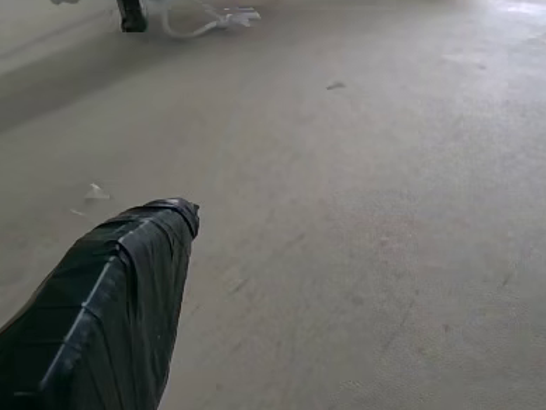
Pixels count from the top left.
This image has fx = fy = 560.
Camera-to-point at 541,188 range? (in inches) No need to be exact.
approximately 7 in
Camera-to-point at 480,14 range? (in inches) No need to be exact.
approximately 11 in
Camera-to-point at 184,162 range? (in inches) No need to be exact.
approximately 9 in
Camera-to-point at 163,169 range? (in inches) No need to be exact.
approximately 9 in
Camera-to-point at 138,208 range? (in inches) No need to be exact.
approximately 4 in
